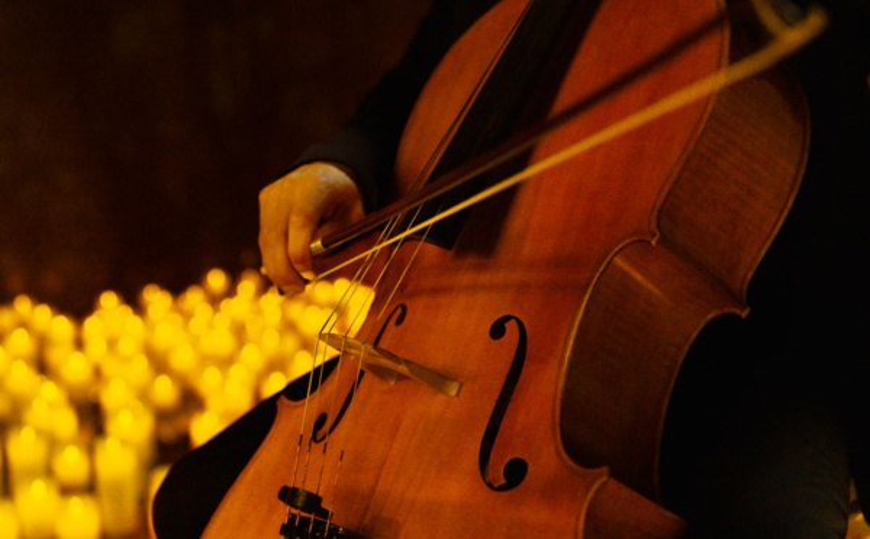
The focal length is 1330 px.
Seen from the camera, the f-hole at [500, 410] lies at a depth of 101 cm.
